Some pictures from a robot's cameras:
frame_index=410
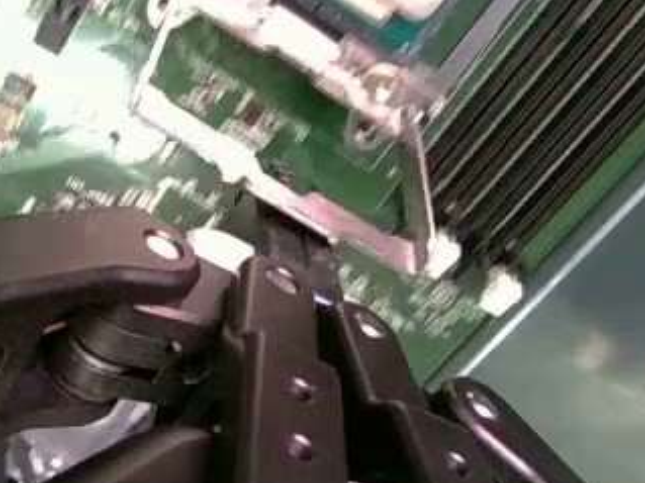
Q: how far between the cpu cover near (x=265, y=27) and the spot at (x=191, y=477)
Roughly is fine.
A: They're about 126 millimeters apart.
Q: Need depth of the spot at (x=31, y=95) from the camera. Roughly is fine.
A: 188 millimeters from the camera.
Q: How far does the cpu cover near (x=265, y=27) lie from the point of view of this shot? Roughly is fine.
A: I'd say 182 millimeters.
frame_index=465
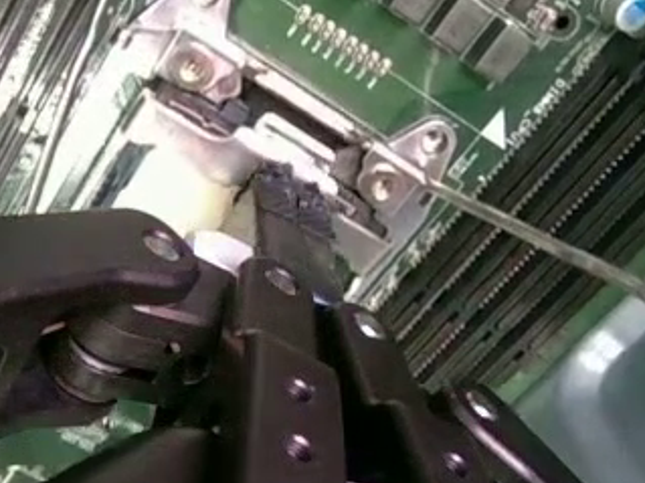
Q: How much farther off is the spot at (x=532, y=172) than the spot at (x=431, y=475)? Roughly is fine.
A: The spot at (x=532, y=172) sits 85 millimeters further back.
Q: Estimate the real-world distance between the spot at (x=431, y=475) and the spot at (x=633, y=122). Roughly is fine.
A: Close to 108 millimeters.
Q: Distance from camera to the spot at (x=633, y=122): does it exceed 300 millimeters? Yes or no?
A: No
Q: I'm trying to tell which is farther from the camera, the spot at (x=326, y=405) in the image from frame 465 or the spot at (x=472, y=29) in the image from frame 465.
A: The spot at (x=472, y=29) in the image from frame 465 sits farther back.
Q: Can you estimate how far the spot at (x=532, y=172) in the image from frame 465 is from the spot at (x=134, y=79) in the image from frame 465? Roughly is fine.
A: ~84 millimeters
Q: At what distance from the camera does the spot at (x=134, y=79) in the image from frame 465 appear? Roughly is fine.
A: It's 158 millimeters away.
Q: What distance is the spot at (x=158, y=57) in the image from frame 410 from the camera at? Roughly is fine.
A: 187 millimeters from the camera.
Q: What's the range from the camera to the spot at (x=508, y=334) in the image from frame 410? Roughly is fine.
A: Looks like 226 millimeters.
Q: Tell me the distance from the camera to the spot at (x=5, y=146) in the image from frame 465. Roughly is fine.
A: It's roughly 160 millimeters from the lens.
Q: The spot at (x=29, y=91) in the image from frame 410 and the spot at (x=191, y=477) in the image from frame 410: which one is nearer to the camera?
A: Closer: the spot at (x=191, y=477) in the image from frame 410
